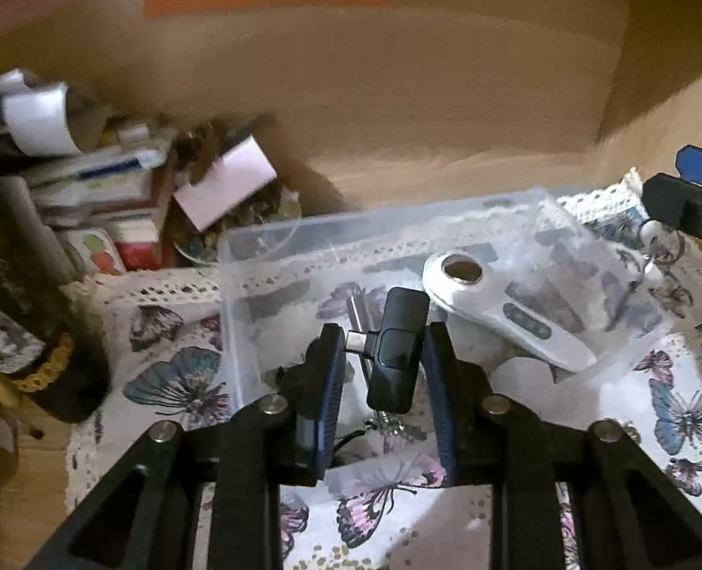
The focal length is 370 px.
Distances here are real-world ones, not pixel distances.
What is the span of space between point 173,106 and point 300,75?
111 millimetres

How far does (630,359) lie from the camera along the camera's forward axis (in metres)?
0.19

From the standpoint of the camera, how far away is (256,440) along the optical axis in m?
0.07

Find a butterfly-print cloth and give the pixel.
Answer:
(403, 562)

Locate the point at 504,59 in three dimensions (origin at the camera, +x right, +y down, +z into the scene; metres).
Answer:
(0.153, -0.225, 0.300)

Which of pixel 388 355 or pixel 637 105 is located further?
pixel 637 105

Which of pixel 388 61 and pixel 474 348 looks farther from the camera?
pixel 388 61

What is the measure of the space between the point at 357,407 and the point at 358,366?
0.03 metres

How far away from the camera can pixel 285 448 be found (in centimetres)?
7.5

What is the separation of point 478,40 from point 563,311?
26.5 cm

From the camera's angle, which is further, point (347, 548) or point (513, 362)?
point (513, 362)

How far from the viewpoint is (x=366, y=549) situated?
0.16 metres

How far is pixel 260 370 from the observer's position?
0.24 metres

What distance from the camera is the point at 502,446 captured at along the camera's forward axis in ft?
0.23

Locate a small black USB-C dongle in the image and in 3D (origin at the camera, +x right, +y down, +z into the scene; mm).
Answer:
(395,348), at (15, 22, 124)

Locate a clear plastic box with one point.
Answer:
(241, 273)

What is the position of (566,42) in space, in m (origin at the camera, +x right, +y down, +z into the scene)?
(0.236, -0.264, 0.292)

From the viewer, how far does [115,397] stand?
0.21 meters

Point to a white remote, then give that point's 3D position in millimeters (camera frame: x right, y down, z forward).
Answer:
[499, 309], at (106, 19, 251)

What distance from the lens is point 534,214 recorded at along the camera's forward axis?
292 millimetres

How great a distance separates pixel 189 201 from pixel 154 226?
0.04m
